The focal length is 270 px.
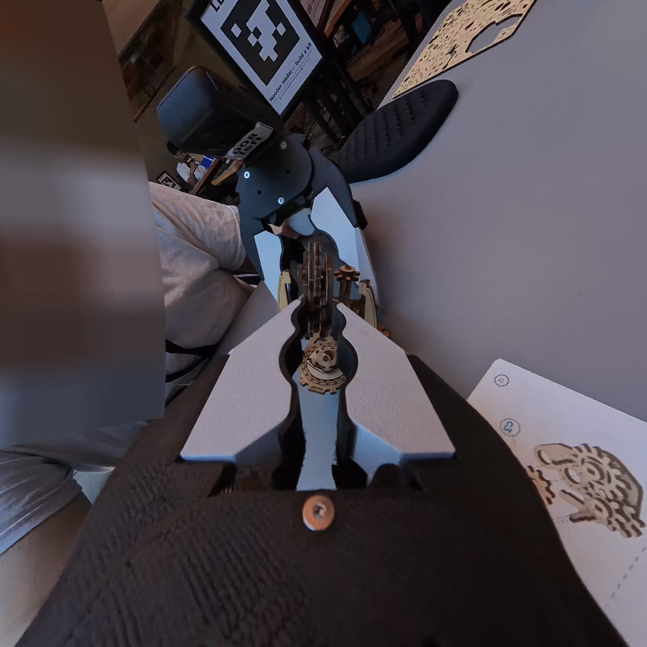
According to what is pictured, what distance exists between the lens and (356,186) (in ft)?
1.219

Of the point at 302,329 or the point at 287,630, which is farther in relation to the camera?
the point at 302,329

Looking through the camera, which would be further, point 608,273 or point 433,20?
point 433,20

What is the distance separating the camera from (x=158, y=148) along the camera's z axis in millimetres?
3994

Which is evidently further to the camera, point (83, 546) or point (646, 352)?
point (646, 352)

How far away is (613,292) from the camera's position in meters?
0.128

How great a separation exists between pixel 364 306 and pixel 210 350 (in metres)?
0.328

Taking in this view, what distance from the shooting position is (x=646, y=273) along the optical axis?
123 millimetres

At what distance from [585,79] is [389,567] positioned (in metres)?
0.320

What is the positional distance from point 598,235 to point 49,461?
0.528 meters

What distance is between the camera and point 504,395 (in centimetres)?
13.7

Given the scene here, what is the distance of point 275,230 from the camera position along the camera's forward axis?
0.263 metres

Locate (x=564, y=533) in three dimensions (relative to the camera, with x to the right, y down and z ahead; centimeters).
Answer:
(9.0, 7.9, 10.1)

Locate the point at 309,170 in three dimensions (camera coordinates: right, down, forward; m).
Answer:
(-0.011, -0.120, 0.212)

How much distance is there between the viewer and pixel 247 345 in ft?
0.327

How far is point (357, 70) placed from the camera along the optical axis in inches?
136.47

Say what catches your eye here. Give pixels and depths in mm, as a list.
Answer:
- punched-out plywood sheet (465, 38): 353 mm

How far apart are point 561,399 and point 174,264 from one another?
407 millimetres
